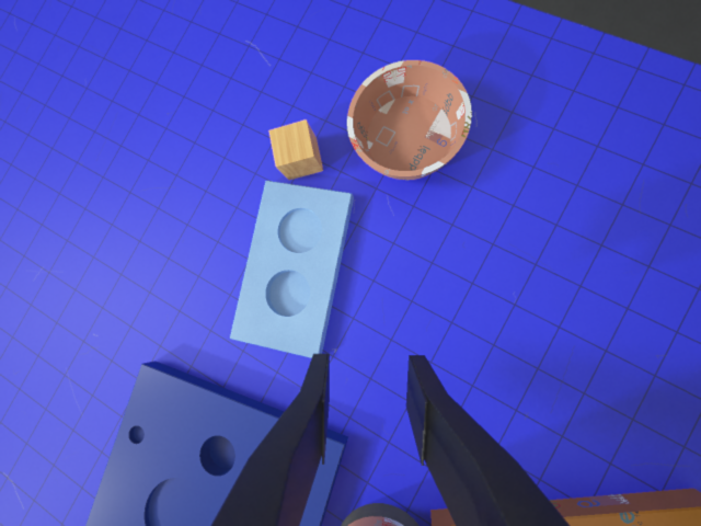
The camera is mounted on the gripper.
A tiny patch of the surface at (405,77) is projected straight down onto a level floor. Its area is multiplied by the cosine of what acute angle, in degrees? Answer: 76
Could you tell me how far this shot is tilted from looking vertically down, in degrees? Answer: 12
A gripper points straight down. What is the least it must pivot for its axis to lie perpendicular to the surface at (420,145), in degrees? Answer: 0
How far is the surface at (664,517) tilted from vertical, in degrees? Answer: 89
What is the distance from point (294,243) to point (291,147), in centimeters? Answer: 5.9
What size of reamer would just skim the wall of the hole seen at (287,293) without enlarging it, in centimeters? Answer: 2.9
